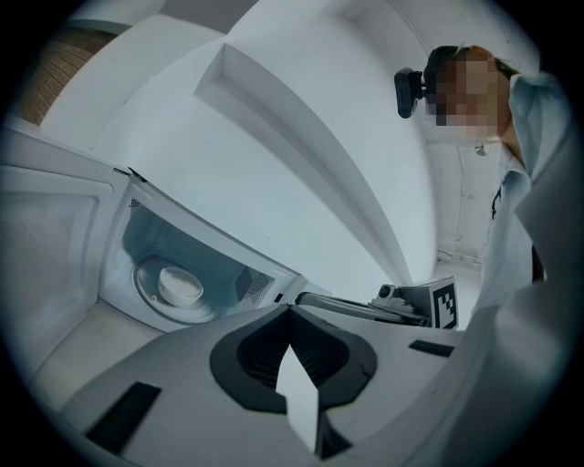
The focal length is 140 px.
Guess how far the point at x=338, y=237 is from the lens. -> approx. 28.9 inches
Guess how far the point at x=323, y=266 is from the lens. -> approx. 28.5 inches
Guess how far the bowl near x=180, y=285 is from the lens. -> approx. 9.2 inches
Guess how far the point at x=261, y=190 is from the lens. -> approx. 19.5 inches
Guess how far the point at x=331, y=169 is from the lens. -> approx. 24.0 inches
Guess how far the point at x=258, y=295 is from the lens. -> approx. 10.8 inches
